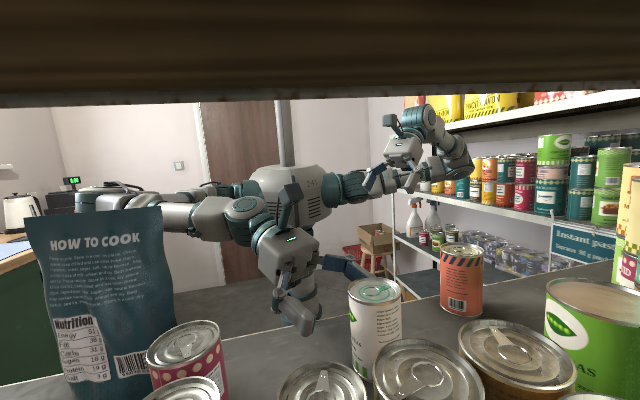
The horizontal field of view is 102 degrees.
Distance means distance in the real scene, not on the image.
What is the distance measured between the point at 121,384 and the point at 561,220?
3.273 ft

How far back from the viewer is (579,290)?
23.8 cm

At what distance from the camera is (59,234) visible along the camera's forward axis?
0.803 ft

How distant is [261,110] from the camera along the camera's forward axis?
2.520 meters

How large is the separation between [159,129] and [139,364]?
2.583 metres

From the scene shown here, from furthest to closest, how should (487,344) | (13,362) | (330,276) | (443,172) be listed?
1. (330,276)
2. (13,362)
3. (443,172)
4. (487,344)

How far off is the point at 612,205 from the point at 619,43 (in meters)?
0.600

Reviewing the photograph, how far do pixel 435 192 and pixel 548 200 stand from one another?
0.546 metres

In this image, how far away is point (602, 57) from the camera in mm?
286

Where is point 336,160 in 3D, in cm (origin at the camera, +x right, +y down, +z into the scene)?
(17.5, -41.8, 275.2)

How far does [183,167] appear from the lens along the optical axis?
243.1 centimetres

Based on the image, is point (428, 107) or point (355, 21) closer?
point (355, 21)

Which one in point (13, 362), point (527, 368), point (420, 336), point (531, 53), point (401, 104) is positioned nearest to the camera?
point (527, 368)

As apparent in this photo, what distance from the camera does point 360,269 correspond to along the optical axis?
346mm

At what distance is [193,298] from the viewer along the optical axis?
2.457m

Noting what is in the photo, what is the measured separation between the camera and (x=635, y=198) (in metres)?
0.288

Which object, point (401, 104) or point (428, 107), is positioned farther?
point (401, 104)

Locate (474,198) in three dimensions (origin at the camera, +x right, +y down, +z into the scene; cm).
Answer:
(61.9, -0.6, 104.1)

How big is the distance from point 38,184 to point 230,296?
5.603 ft

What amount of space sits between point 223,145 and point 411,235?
1.883m

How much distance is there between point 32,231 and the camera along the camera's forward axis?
244 mm

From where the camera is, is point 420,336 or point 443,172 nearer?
point 420,336

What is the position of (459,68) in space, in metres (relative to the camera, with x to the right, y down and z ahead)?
(0.153, -0.144, 0.285)
